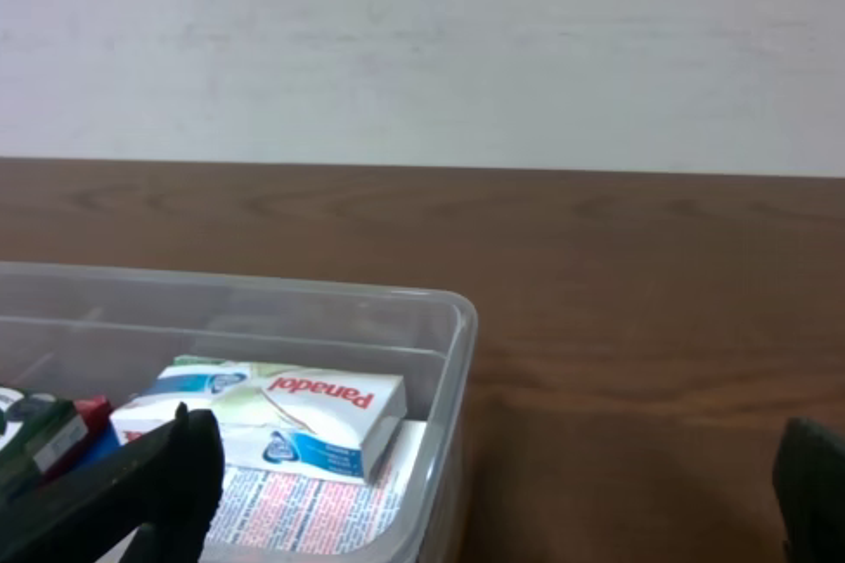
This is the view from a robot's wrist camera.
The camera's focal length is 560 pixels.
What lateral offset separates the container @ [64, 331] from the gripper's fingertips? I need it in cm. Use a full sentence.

Measured left/right from the fingertips, the container @ [64, 331] sits 22.9 cm to the left.

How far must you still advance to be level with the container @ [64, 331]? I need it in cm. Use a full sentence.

Looking down the gripper's axis, the fingertips are behind the container @ [64, 331] by 17.6 cm.

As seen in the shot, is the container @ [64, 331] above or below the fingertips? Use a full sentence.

In the shot, the container @ [64, 331] is above the fingertips.

